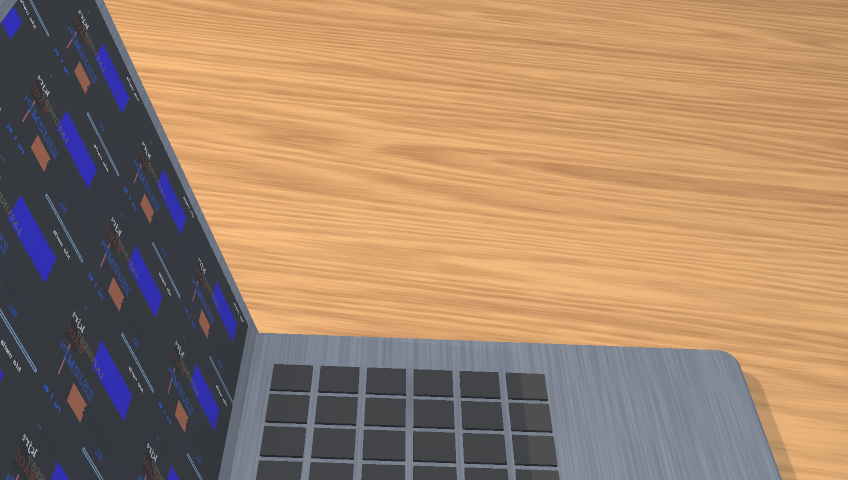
Operator: What distance separates pixel x=413, y=349 from the camera?
A) 50.8 cm B) 88.2 cm C) 266.2 cm D) 153.2 cm
Robot: A
Operator: What distance separates pixel x=274, y=256 from the camera?
A) 58.3 cm B) 116.1 cm
Robot: A
Operator: What distance separates pixel x=495, y=443 from the camera?
A) 100.3 cm B) 45.9 cm
Robot: B
Operator: What distance separates pixel x=122, y=107 from the camera?
A) 22.8 cm B) 42.5 cm
Robot: B
Operator: What distance separates pixel x=658, y=176 from the camera?
A) 67.1 cm B) 36.6 cm C) 20.0 cm D) 123.2 cm
Robot: A
Operator: What distance separates pixel x=245, y=396 from the camera?
A) 47.6 cm B) 30.8 cm
Robot: A
Operator: Camera distance of pixel x=519, y=451?
A) 45.6 cm B) 28.6 cm
Robot: A
